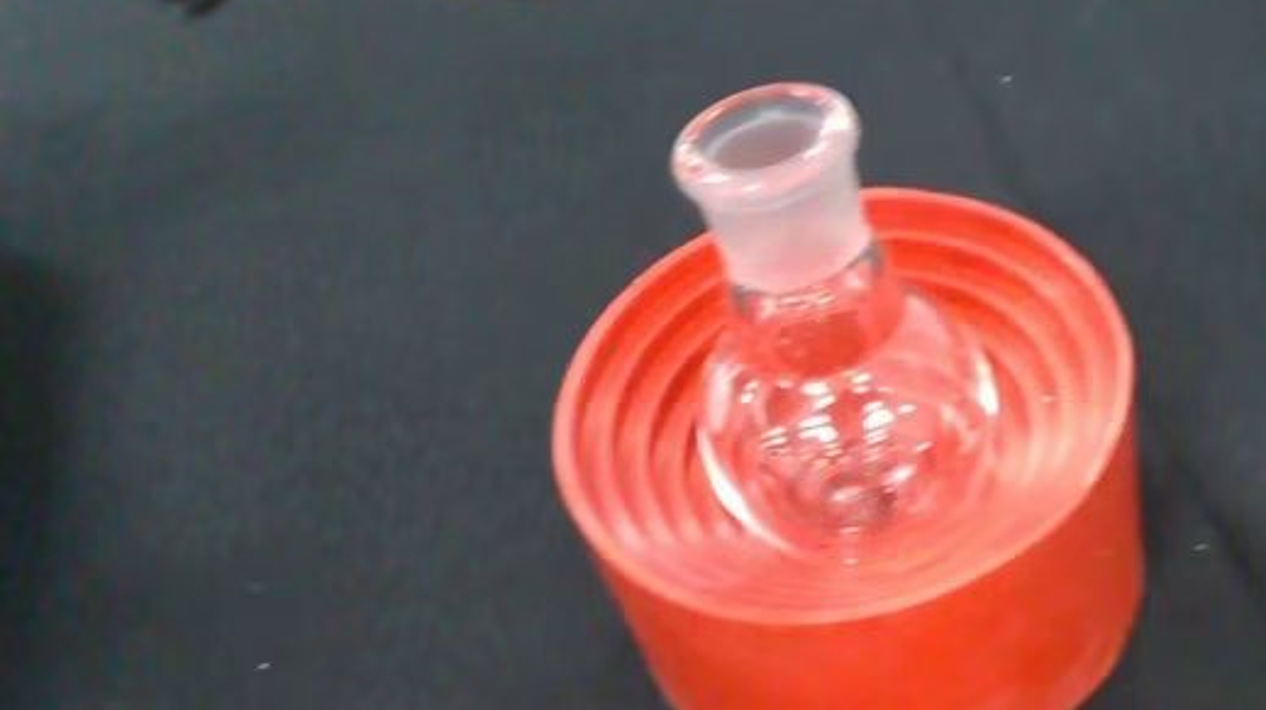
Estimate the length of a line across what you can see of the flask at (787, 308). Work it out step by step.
True span ≈ 7.3 cm
Edge pixels: (690, 125), (909, 537)
Span in the image = √((909 - 690)² + (537 - 125)²) = 467 px
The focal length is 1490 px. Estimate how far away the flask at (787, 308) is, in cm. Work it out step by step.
Distance = focal length × true span / span in the image = 1490 × 7.3 / 467 = 23.3 cm
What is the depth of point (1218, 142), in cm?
33.3
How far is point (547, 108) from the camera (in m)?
0.383
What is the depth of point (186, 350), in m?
0.347
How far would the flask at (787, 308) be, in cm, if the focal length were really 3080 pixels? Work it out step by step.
Distance = focal length × true span / span in the image = 3080 × 7.3 / 467 = 48.1 cm
